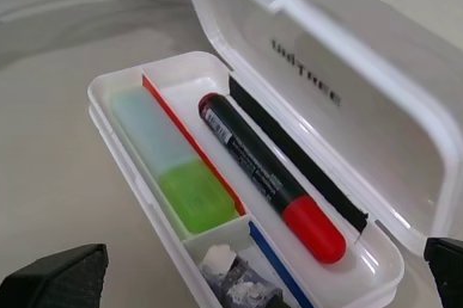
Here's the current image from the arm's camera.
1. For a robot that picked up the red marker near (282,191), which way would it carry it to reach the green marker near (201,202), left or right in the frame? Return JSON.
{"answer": "left"}
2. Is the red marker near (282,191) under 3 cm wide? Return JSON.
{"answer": true}
